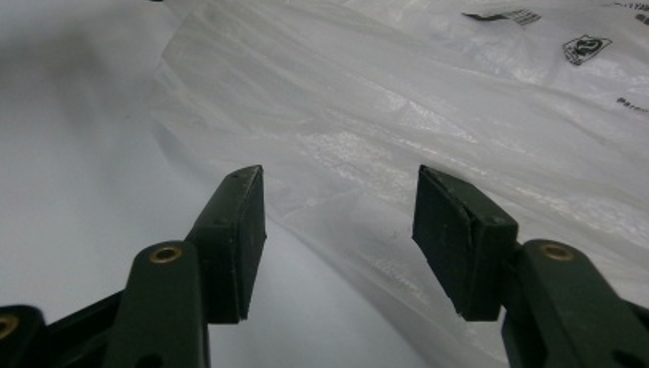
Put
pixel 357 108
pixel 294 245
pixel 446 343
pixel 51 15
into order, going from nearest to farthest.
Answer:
pixel 446 343, pixel 294 245, pixel 357 108, pixel 51 15

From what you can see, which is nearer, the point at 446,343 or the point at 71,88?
the point at 446,343

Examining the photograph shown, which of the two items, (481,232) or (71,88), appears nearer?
(481,232)

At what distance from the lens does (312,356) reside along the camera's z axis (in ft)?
0.394

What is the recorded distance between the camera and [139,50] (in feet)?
0.780

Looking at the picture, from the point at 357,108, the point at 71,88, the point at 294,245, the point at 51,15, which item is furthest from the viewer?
the point at 51,15

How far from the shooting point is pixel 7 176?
0.625ft

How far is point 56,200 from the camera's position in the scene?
0.576 feet

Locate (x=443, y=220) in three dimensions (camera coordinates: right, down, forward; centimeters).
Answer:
(3.0, 0.9, 8.7)

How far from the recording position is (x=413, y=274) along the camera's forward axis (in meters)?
0.126

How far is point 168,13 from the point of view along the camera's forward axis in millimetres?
260

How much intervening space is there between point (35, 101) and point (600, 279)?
0.973 ft

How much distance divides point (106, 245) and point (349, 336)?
117 millimetres

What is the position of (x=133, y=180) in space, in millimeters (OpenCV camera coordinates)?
(-97, -2, 175)

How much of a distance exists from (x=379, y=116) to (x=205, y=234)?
4.82 inches

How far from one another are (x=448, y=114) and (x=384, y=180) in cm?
4.7

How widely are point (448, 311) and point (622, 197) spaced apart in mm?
77

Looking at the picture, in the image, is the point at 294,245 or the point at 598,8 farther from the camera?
the point at 598,8

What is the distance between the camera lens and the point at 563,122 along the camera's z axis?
15.2cm

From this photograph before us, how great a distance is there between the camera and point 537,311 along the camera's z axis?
2.40 inches

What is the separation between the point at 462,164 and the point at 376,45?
0.092 meters

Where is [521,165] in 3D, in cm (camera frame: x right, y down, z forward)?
(8.2, -0.8, 14.4)

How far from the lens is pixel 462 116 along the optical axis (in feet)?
0.535
